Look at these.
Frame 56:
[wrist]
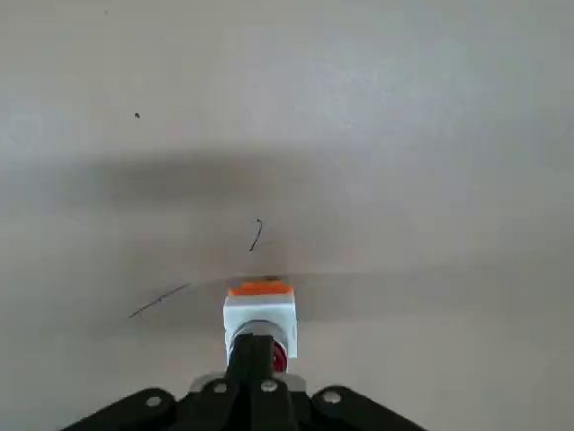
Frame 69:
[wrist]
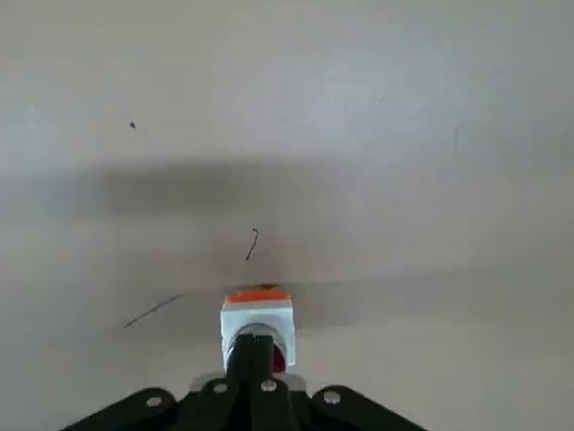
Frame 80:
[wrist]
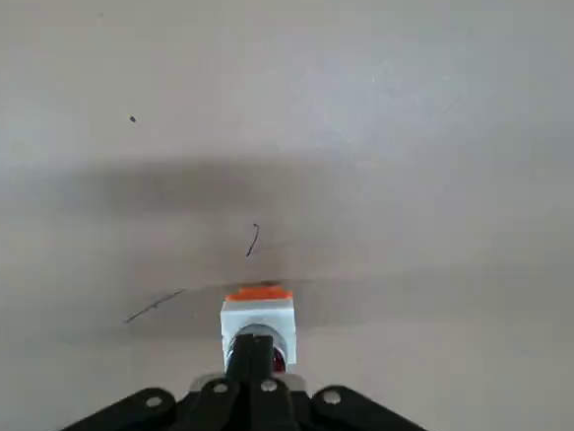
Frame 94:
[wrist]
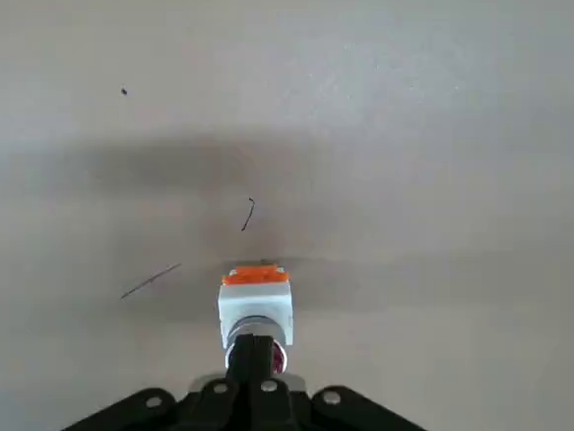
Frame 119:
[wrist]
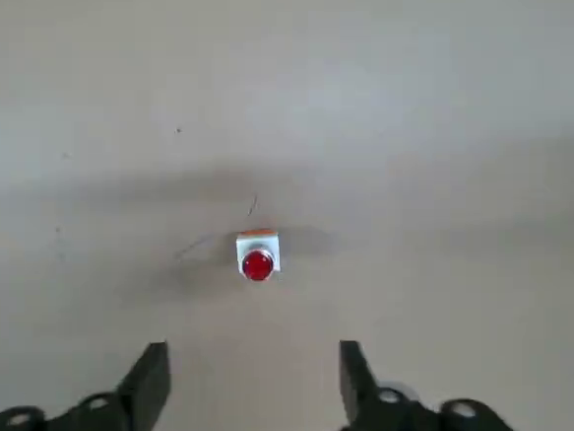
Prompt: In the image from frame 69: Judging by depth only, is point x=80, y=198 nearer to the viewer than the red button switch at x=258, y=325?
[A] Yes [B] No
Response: B

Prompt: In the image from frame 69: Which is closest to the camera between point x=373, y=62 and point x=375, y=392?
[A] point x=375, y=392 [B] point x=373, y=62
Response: B

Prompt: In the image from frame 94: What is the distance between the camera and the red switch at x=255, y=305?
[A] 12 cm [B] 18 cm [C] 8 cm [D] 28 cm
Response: B

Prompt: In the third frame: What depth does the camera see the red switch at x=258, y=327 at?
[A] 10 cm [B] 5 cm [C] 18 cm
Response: C

